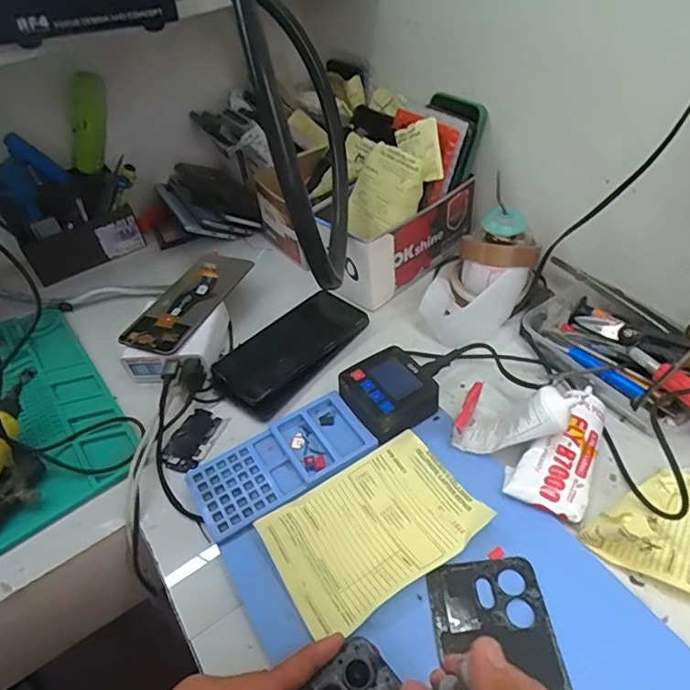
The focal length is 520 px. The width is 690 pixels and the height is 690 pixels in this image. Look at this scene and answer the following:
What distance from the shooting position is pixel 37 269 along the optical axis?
2.143 ft

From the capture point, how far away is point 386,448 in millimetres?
436

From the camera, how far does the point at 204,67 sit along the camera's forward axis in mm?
650

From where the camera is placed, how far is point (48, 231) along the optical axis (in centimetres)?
64.7

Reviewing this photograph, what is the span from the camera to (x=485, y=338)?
52.6cm

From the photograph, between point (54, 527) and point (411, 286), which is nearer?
point (54, 527)

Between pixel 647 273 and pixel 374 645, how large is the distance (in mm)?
401

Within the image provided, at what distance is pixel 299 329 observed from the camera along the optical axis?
1.789 feet

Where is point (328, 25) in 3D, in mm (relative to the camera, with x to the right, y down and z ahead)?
(-23, -467, 764)

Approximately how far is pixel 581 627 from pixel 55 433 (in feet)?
1.546

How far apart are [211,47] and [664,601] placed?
2.312 ft

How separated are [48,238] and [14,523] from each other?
37.2 centimetres

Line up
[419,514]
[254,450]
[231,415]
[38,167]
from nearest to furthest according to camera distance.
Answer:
[419,514]
[254,450]
[231,415]
[38,167]

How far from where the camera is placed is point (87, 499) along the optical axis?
44.7 centimetres

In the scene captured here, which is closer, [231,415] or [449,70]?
[231,415]

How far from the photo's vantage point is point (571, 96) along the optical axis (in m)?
0.788

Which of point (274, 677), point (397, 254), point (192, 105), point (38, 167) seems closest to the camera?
point (274, 677)

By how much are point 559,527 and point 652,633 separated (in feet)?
0.267

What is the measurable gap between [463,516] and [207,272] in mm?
358

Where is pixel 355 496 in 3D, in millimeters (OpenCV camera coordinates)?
(8, 119, 411)

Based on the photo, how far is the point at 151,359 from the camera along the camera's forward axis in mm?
514

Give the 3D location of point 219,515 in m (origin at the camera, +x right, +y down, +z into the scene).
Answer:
(-0.098, 0.133, 0.408)

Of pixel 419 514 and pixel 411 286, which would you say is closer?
pixel 419 514
